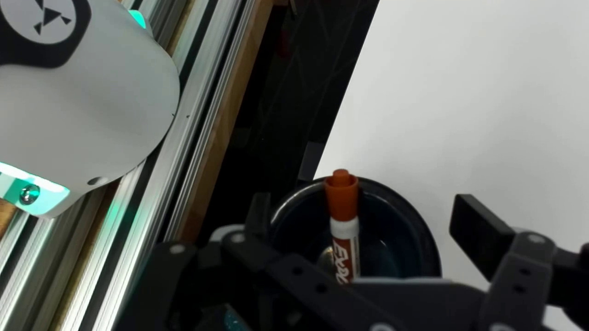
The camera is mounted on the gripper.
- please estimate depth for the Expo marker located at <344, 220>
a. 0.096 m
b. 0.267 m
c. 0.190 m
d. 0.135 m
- c. 0.190 m
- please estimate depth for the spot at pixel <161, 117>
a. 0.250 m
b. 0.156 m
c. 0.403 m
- a. 0.250 m
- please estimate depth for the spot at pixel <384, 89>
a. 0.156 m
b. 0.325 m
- b. 0.325 m
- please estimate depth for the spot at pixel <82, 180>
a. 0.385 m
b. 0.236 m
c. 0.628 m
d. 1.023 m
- b. 0.236 m
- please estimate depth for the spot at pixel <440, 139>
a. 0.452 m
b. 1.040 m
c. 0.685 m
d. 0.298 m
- d. 0.298 m
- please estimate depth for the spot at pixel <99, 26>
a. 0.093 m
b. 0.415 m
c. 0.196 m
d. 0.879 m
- c. 0.196 m
